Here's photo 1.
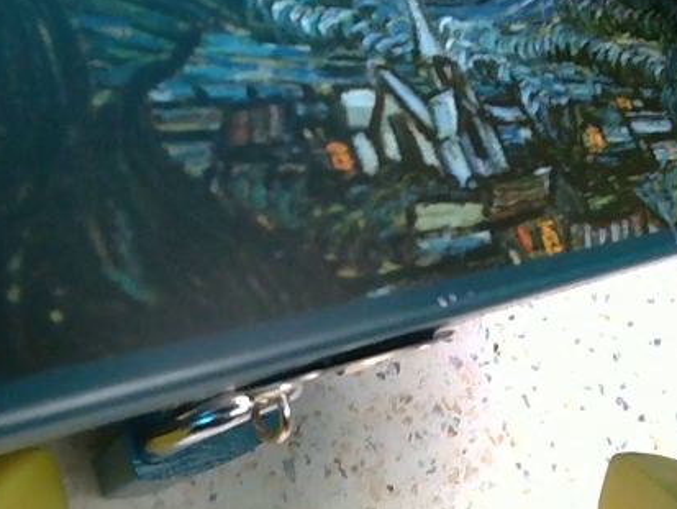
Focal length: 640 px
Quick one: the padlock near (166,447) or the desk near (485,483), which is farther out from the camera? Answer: the desk
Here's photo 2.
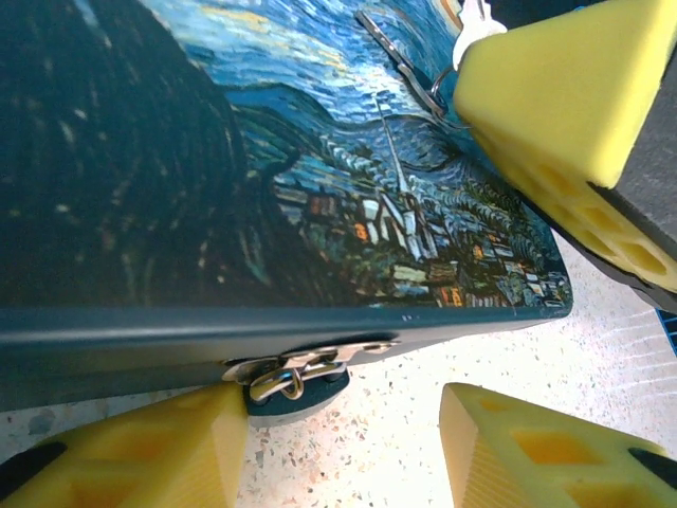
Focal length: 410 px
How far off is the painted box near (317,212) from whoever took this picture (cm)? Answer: 6.1cm
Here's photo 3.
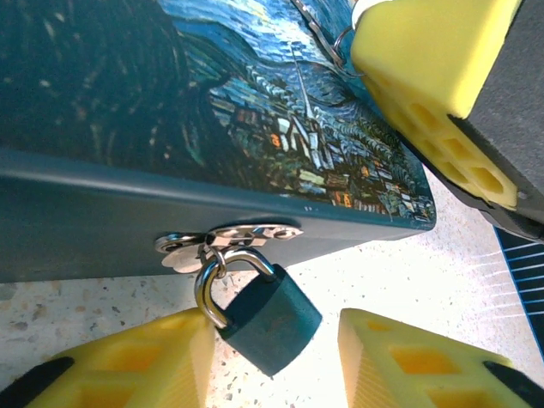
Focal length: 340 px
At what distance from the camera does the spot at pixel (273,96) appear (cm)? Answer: 7.4cm
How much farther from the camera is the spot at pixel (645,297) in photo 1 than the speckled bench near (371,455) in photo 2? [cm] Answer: 5.3cm
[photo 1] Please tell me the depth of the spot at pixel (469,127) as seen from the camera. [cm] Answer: 6.5cm
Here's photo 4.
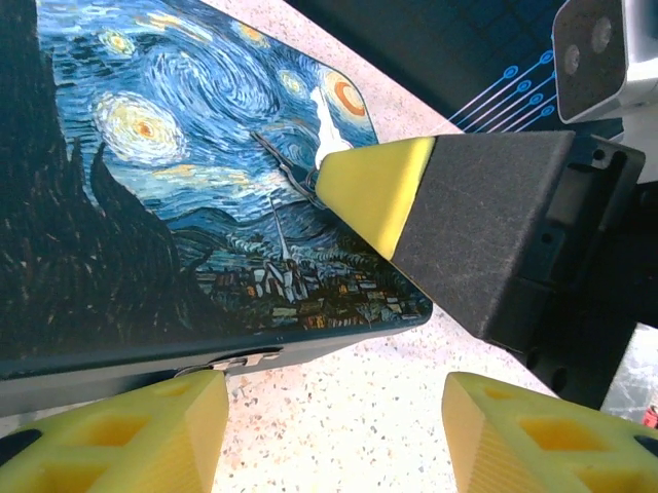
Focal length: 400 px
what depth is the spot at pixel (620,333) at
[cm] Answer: 8.5cm
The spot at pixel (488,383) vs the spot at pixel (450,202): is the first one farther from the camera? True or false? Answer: false
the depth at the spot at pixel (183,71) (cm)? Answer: 12.6cm
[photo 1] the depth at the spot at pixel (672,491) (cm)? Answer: 7.7cm
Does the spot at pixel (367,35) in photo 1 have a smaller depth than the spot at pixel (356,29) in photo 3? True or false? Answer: true
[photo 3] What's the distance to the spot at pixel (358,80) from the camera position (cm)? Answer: 11.0cm
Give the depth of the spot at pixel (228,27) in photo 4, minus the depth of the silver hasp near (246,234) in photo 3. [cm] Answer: 7.7cm
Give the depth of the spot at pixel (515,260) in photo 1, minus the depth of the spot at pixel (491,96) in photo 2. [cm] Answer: -2.1cm
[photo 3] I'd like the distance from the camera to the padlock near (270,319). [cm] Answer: 8.4cm
